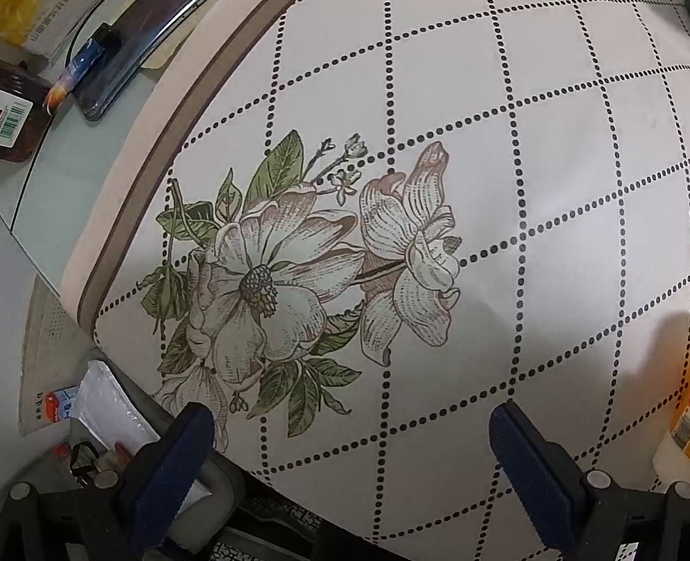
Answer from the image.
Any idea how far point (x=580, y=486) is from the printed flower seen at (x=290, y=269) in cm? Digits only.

13.8

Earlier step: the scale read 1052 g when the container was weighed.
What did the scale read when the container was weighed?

1052 g

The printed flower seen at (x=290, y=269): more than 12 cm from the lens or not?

yes

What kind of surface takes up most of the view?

It is a pale surface with a printed design, like a covered tabletop.

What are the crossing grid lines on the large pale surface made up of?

Rows of dark dots

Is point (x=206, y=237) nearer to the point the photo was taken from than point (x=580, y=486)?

no

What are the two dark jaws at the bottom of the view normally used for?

They are used for gripping and picking up objects.

